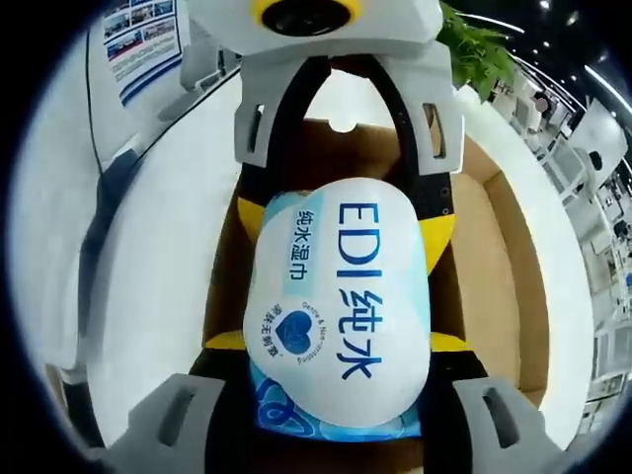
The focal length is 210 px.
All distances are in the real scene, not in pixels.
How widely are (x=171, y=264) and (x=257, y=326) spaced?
7.94 inches

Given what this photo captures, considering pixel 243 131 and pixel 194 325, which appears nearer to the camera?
pixel 243 131

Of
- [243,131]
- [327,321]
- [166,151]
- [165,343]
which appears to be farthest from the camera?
[166,151]

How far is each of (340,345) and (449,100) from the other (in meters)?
0.108

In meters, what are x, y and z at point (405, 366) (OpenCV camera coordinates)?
(0.027, 0.045, 0.061)

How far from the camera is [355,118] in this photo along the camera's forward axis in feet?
1.130

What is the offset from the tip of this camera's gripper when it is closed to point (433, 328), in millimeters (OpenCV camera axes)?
(64, 8, 1)

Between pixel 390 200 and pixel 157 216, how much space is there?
0.303 m

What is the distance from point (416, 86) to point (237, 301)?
169 mm

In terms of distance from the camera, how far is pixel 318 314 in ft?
0.237

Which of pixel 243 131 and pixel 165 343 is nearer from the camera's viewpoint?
pixel 243 131

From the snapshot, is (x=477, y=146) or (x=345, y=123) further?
(x=345, y=123)

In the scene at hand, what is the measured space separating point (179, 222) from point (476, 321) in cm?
32.8

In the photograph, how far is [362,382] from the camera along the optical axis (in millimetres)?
59

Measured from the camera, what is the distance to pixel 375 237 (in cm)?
8.3

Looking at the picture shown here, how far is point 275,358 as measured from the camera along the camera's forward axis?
0.066 m

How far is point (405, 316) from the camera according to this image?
0.230 feet

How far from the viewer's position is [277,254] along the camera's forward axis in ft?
0.282

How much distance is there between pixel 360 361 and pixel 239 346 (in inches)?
2.11

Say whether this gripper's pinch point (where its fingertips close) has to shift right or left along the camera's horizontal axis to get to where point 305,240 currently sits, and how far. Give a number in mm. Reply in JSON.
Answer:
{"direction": "left", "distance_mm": 21}

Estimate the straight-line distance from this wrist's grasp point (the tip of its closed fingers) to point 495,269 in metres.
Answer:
0.151

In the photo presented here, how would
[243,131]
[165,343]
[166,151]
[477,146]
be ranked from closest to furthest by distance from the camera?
[243,131] < [165,343] < [477,146] < [166,151]

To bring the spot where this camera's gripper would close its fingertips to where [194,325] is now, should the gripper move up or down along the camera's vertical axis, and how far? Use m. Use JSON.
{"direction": "down", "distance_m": 0.032}

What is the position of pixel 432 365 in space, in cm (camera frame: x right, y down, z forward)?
(4.1, 5.0, 6.5)

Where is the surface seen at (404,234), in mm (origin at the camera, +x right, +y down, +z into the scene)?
(32, -3, 84)

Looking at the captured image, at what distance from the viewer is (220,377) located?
0.056 metres

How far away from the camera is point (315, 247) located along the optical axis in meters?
0.085
